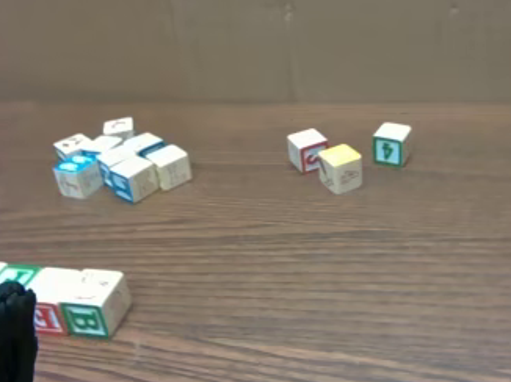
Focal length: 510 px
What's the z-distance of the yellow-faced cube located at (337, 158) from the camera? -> 45.4 cm.
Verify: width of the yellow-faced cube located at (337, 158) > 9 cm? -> No.
